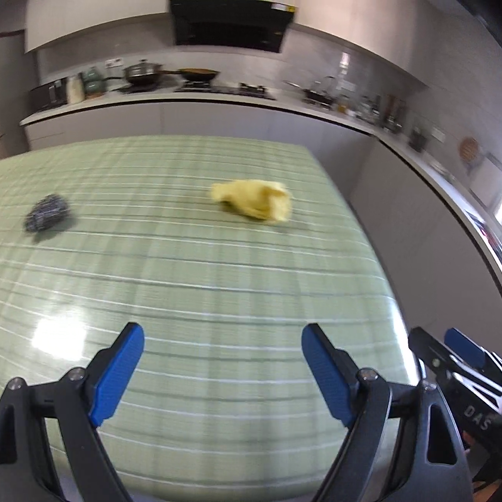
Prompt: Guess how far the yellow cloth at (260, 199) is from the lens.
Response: Somewhere near 29.5 cm.

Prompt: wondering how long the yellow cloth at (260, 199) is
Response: It measures roughly 11.3 cm.

